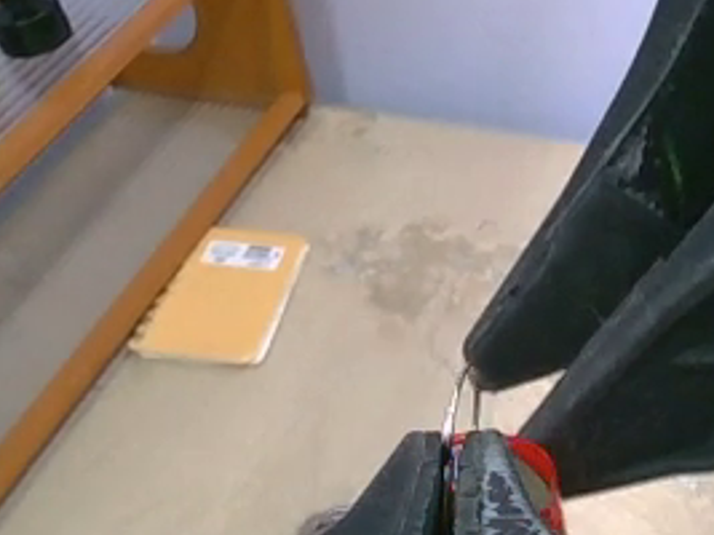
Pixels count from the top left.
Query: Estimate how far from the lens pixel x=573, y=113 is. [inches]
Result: Approx. 29.9in
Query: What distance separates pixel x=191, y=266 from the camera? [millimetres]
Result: Approx. 681mm
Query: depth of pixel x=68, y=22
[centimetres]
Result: Approx. 62.8cm
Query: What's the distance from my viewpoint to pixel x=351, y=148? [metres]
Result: Approx. 0.757m
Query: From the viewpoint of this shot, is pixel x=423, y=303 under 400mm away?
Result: Nope
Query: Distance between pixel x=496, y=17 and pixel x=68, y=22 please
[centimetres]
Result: Approx. 28.5cm
